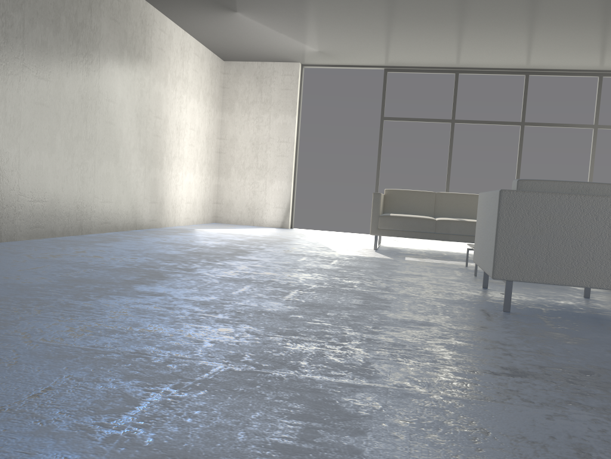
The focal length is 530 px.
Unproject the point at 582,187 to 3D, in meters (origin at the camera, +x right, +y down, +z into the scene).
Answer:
(1.33, -0.20, 2.54)

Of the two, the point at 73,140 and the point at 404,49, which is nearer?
the point at 73,140

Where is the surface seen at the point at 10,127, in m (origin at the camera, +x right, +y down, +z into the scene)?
(-2.21, -0.77, 3.97)

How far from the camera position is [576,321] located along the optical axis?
2463mm

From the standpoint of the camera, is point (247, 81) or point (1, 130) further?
point (247, 81)

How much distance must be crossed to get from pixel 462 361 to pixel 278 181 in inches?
258

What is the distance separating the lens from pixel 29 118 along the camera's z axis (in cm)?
416

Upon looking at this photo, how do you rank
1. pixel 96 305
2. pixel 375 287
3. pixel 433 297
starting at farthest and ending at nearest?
pixel 375 287 → pixel 433 297 → pixel 96 305

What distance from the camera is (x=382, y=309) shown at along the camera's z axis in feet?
7.98

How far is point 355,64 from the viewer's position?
7847mm

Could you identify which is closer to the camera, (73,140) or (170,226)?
(73,140)

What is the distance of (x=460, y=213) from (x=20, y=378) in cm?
519

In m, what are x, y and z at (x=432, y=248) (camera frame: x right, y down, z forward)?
(1.48, 0.22, 6.13)

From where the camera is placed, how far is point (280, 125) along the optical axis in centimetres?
803

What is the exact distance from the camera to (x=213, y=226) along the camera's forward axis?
7500 millimetres

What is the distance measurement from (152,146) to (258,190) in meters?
2.29

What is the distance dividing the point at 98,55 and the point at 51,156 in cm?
117

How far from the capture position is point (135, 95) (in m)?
5.68

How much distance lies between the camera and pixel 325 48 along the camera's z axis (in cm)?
711

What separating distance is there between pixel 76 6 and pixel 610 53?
19.8ft

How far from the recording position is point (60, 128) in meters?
4.53

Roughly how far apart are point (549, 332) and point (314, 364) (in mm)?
1177

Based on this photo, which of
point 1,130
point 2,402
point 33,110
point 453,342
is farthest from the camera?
point 33,110
